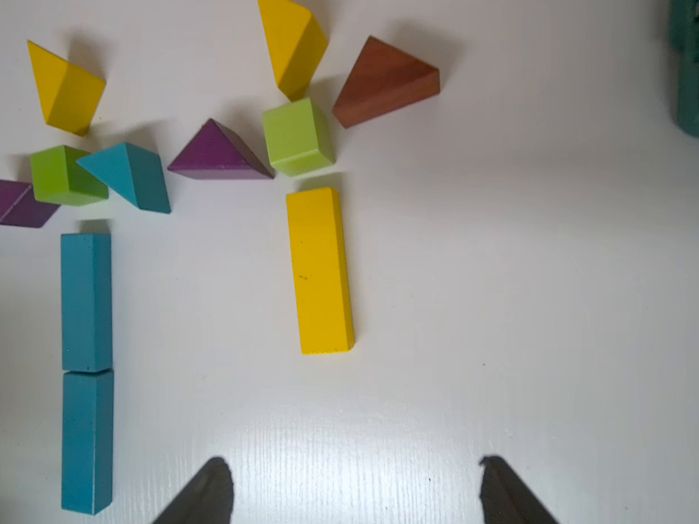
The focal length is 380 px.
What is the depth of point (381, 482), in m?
0.23
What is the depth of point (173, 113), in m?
0.26
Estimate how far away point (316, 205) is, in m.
0.22
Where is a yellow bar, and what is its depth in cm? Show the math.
Pixel: (316, 234)
Endpoints: (293, 274), (346, 268)
Apparent span = √((346 − 293)² + (274 − 268)²) = 53 px
Actual span ≈ 3.2 cm
Depth = focal length × actual span / apparent span = 380 × 3.2 / 53 = 22.9 cm
